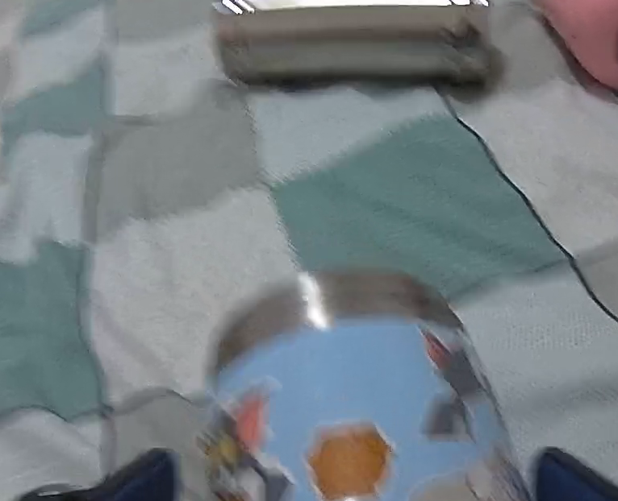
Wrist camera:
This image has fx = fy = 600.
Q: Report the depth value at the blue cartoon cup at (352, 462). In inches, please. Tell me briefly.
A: 4.6 in, roughly.
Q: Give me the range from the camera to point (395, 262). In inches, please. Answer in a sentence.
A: I'd estimate 9.6 in.
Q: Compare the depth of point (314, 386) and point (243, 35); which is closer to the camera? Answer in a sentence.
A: Point (314, 386) is closer.
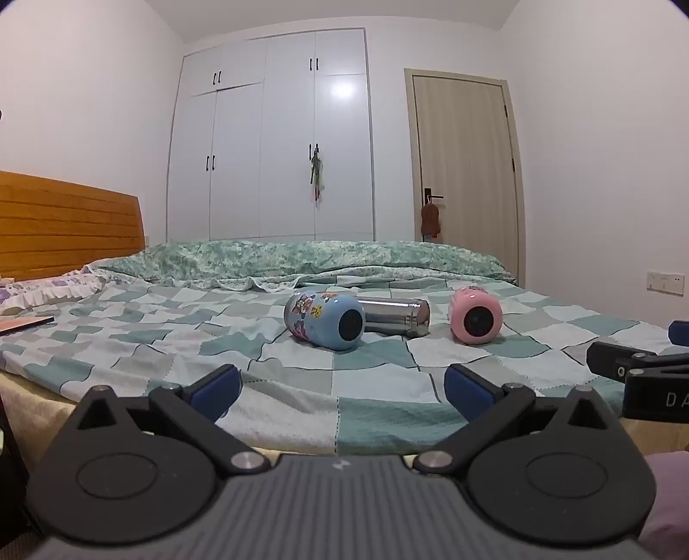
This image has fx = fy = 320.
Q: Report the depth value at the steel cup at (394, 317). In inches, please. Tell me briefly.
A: 19.8 in, roughly.
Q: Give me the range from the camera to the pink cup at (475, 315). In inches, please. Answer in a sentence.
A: I'd estimate 17.3 in.
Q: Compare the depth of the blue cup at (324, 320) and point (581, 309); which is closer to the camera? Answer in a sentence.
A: The blue cup at (324, 320) is closer.
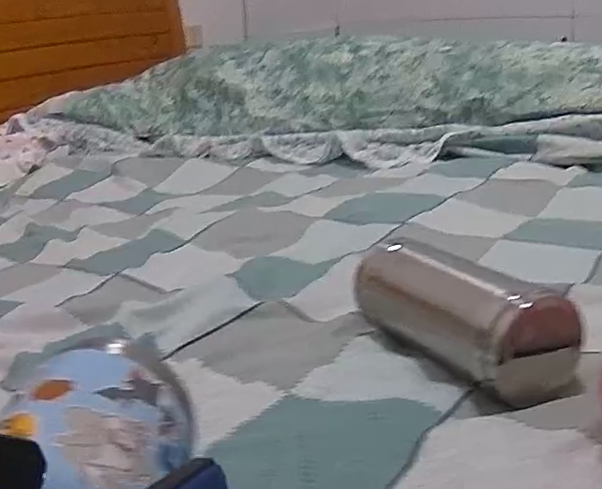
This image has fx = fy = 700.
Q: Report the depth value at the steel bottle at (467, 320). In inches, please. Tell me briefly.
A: 14.0 in, roughly.
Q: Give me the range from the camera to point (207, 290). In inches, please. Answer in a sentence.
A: I'd estimate 20.7 in.
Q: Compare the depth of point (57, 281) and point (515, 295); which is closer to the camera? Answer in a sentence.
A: Point (515, 295) is closer.
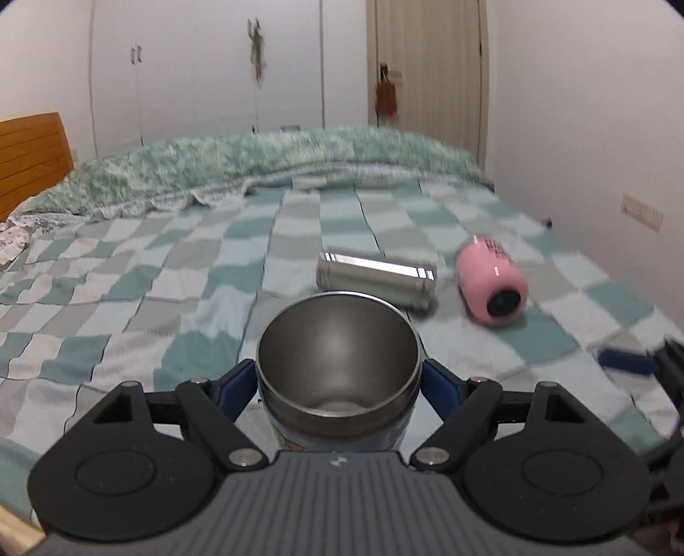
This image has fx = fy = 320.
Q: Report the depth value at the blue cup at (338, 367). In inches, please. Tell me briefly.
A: 6.6 in, roughly.
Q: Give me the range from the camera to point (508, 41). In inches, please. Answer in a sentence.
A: I'd estimate 58.7 in.
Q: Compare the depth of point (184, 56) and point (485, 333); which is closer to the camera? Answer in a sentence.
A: Point (485, 333) is closer.
